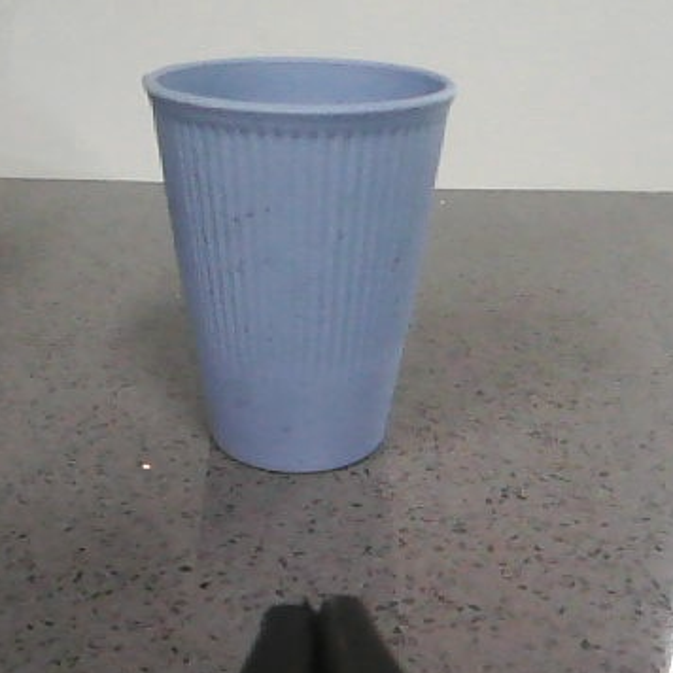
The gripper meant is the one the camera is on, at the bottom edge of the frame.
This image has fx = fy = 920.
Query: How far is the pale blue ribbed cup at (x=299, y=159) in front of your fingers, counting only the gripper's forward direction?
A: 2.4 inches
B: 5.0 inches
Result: B
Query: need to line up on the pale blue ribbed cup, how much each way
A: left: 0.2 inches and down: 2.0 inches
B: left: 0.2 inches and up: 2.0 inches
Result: B
